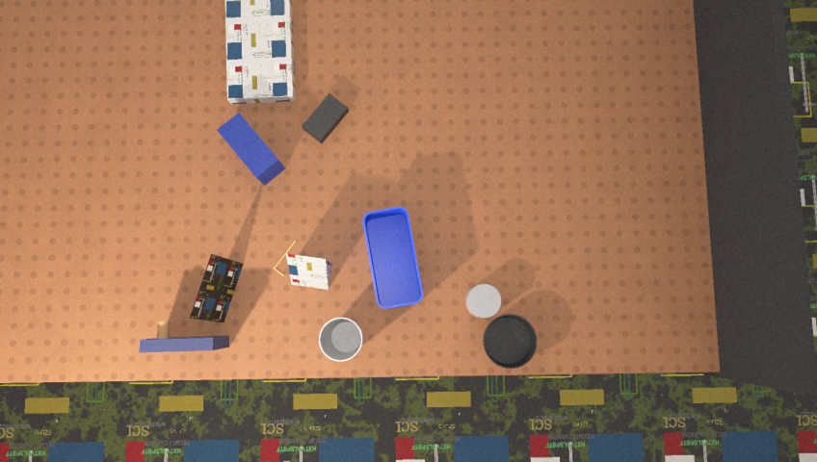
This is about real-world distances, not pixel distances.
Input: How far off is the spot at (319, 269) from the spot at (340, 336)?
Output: roughly 5.6 inches
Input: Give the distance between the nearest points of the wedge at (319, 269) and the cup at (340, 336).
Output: roughly 2.5 inches
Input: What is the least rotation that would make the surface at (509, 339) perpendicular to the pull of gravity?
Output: roughly 0°
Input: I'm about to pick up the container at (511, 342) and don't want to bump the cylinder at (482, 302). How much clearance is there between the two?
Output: roughly 0.2 inches
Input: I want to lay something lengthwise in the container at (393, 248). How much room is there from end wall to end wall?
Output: roughly 6.6 inches
